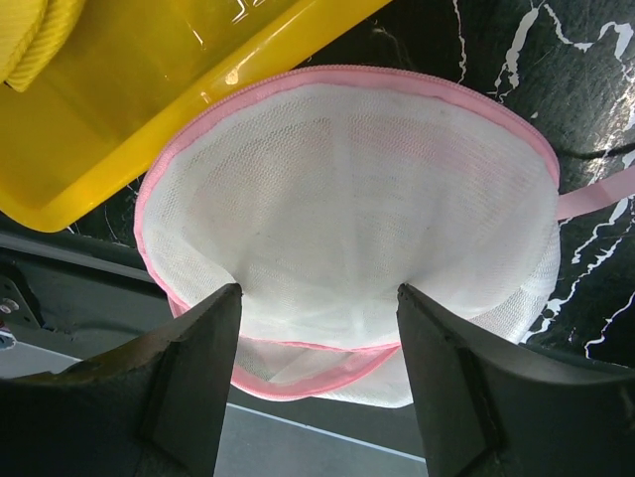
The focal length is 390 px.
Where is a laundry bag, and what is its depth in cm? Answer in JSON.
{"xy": [347, 199], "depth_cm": 12.3}
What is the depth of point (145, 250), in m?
0.14
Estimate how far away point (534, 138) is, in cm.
11.3
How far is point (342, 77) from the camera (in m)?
0.10
